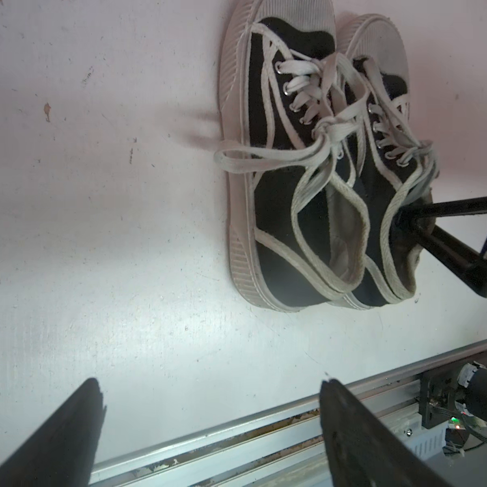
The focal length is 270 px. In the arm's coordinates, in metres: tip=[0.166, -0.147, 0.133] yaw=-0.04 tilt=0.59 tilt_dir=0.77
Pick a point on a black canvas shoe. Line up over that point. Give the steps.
Black canvas shoe: pixel (300, 244)
Where the gripper would land: (138, 302)
Offset right in the image ≈ 0.087 m
Offset up in the image ≈ 0.044 m
Image right, in the arm's axes = (cos(yaw), sin(yaw)) = (cos(-0.04), sin(-0.04)) = (0.999, -0.040)
Image up, in the arm's axes = (-sin(yaw), cos(yaw)) = (0.040, 0.999)
Move = offset right × image right + offset up × image up = 0.087 × (0.999, -0.040) + 0.044 × (0.040, 0.999) = (0.089, 0.040) m
Goal = tip + move = (0.166, -0.147) + (0.089, 0.040) = (0.255, -0.107) m
Distance to move = √(0.089² + 0.040²) = 0.098 m
Lined up already (within 0.02 m)? 0.098 ≥ 0.02, so no
